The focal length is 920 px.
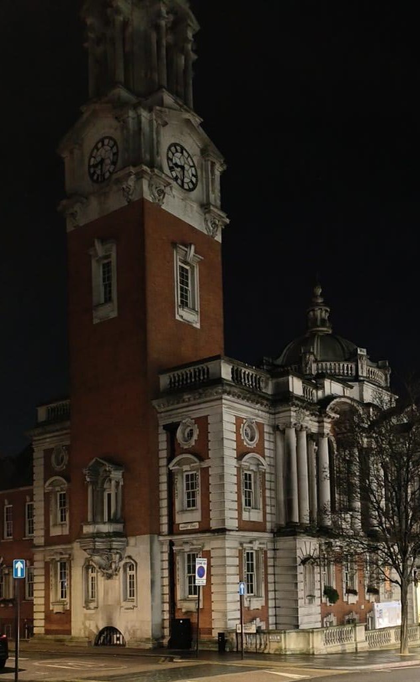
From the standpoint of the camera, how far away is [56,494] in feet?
154

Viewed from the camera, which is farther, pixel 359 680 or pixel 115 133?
pixel 115 133

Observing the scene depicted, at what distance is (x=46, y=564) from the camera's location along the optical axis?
151 feet

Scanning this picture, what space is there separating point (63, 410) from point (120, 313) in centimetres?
725

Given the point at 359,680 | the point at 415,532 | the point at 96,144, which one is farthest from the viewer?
the point at 96,144

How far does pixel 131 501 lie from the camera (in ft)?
136

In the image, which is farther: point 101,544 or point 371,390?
point 371,390

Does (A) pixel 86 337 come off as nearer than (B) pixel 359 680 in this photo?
No

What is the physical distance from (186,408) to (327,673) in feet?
51.6

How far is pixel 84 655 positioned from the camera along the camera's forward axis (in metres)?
37.0

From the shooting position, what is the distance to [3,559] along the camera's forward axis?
56.1 m

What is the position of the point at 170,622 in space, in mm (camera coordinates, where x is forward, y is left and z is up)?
(39594, 1710, -12186)

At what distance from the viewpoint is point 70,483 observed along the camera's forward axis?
150 feet

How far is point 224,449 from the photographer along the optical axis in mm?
39531

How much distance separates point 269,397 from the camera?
141 ft

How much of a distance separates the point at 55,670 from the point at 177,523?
37.1 feet

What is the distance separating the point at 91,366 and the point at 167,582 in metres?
11.2

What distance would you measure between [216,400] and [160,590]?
8748mm

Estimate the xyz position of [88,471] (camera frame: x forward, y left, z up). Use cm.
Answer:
(4256, 567, -609)

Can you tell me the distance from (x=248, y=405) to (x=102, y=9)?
78.3ft

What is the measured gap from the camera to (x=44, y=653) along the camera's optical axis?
38688 millimetres

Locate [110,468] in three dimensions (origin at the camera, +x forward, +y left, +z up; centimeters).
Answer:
(4172, 453, -581)

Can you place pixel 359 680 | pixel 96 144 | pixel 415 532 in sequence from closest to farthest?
pixel 359 680 < pixel 415 532 < pixel 96 144
